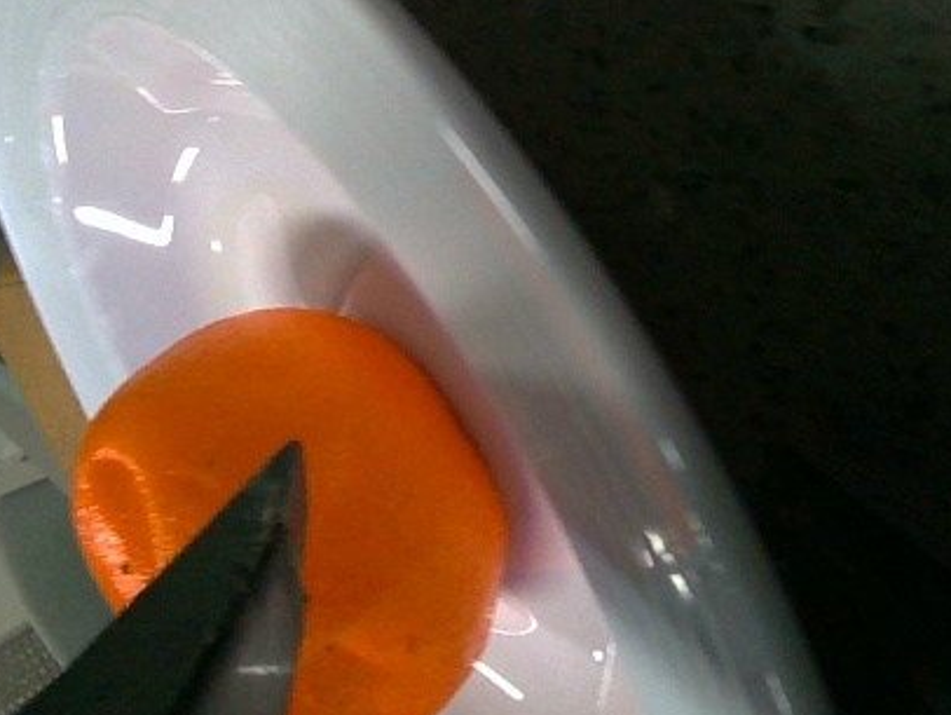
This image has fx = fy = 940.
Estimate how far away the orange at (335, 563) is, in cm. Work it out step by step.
Physical size ≈ 6.5 cm
Edge pixels: (155, 362), (454, 695)
Size in the image = √((454 − 155)² + (695 − 362)²) = 448 px
Distance = focal length × physical size / size in the image = 940 × 6.5 / 448 = 13.6 cm
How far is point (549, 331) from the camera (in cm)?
6.6
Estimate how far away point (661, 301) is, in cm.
10.7
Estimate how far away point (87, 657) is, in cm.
6.7
